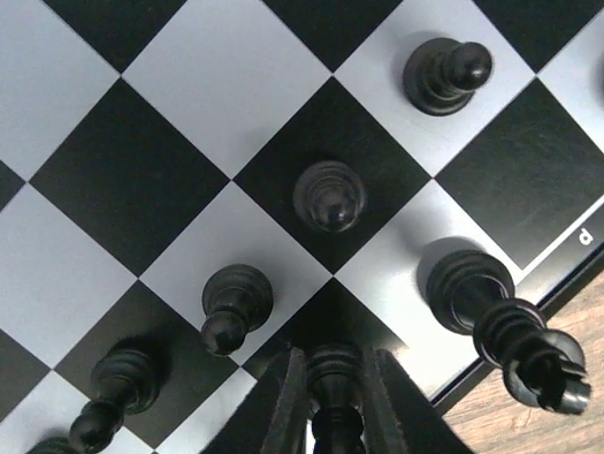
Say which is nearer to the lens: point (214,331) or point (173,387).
point (214,331)

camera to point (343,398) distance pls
90 mm

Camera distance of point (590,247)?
102 mm

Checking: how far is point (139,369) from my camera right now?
105 mm

